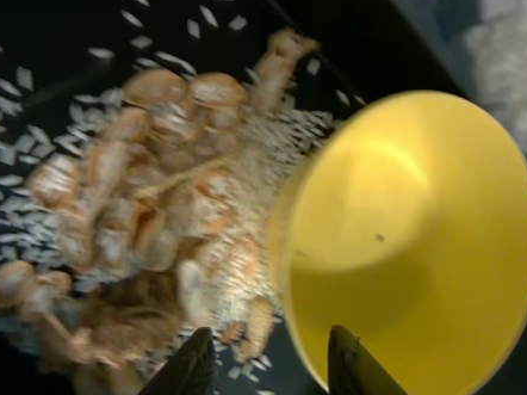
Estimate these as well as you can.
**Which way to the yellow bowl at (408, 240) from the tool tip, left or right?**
I'm going with right.

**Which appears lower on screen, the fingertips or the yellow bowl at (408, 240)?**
In the frame, the fingertips appear lower than the yellow bowl at (408, 240).

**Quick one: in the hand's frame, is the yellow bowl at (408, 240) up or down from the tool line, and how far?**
It's 0.9in down.

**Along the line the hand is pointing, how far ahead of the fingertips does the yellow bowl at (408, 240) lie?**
The yellow bowl at (408, 240): 3.5in.

